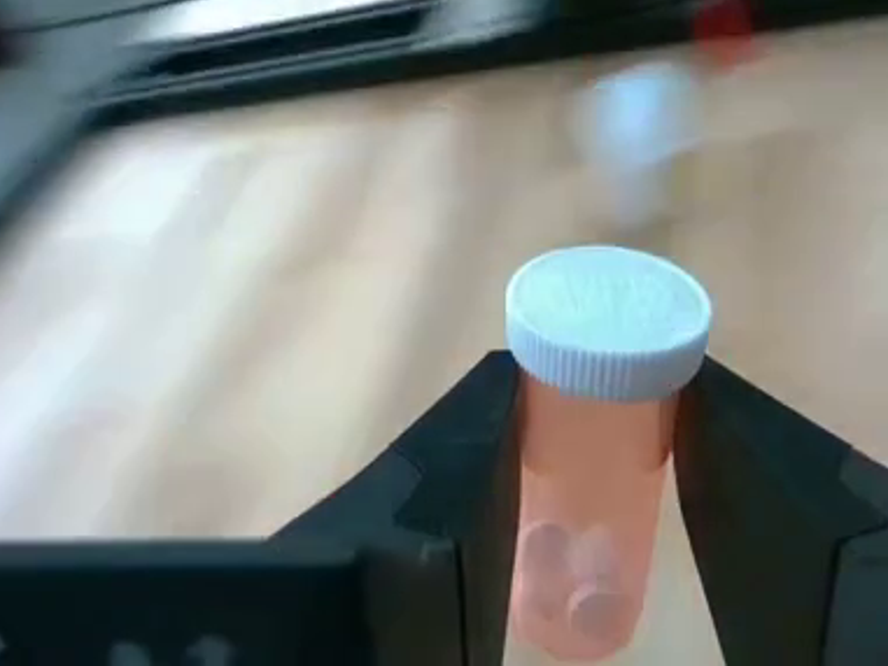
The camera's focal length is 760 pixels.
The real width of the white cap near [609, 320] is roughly 1.0 in.
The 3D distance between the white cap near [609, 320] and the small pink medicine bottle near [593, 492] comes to 1.0 in.
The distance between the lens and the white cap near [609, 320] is 3.7 in.
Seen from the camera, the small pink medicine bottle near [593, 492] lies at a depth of 4.0 in.
